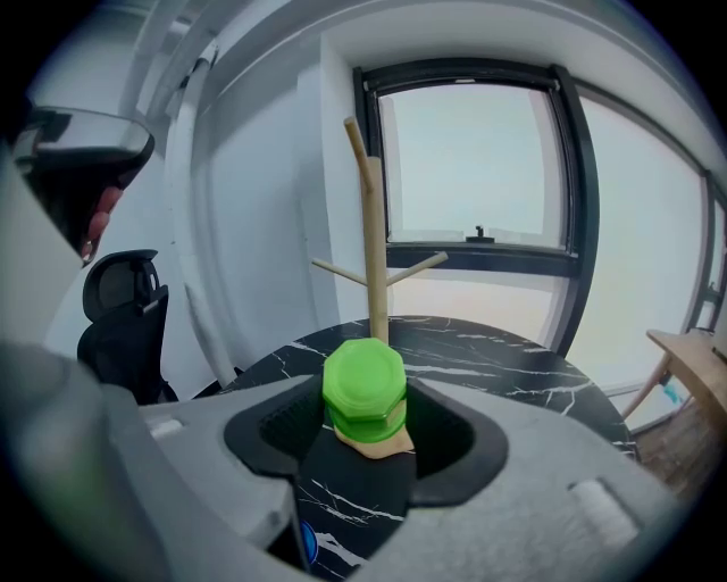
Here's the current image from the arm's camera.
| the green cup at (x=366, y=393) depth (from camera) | 0.092 m. |
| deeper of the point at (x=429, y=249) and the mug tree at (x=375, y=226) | The point at (x=429, y=249). |
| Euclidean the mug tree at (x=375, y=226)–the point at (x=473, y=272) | 0.677 m. |
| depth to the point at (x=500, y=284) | 0.631 m. |
